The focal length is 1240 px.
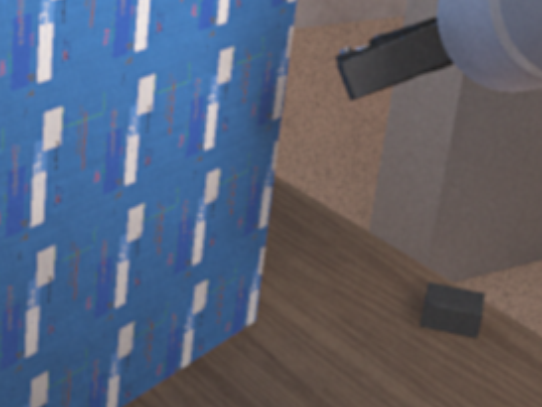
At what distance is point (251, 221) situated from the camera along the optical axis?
58.4 cm

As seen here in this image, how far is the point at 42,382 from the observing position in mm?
477

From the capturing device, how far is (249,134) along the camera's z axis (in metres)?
0.557

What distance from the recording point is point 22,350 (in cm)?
45.9

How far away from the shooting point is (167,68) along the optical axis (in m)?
0.485

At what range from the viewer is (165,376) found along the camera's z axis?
0.560 metres

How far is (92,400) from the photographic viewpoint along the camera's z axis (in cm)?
51.2
